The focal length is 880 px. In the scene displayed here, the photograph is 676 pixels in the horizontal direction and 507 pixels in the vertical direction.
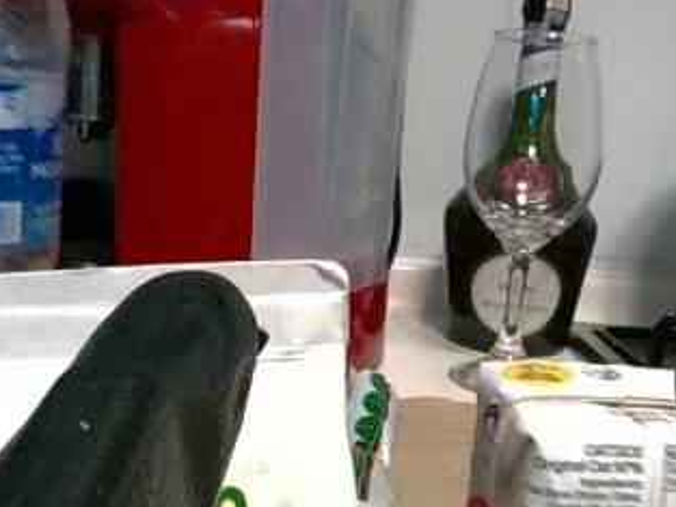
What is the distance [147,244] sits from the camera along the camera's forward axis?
40.6 cm

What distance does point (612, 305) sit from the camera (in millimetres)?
595

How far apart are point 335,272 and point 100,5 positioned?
0.934ft

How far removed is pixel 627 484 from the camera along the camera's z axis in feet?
0.403

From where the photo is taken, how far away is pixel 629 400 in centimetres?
13.5

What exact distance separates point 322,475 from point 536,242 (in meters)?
0.352

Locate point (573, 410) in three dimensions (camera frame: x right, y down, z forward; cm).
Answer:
(3.6, 2.4, 13.1)

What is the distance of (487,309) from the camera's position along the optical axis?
506 mm

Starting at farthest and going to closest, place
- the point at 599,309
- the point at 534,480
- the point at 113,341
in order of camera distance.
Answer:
1. the point at 599,309
2. the point at 534,480
3. the point at 113,341

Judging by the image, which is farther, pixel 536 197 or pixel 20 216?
pixel 536 197

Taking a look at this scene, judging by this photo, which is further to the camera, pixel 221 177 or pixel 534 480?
pixel 221 177

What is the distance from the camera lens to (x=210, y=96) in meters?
0.392

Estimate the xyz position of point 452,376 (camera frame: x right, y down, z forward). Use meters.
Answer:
(0.063, 0.068, 0.478)

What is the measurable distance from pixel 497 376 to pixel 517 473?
2.2 cm

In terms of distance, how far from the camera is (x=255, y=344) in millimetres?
105

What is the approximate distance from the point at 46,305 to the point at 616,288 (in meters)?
0.522

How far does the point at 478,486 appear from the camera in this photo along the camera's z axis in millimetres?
148

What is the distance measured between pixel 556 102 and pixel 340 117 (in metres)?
0.126

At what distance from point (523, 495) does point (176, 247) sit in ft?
0.979

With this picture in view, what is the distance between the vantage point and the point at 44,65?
24.0 cm

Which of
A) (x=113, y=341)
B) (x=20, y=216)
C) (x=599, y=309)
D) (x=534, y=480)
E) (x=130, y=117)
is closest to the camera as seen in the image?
(x=113, y=341)

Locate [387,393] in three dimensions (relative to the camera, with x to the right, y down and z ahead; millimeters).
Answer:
(19, 54, 334)
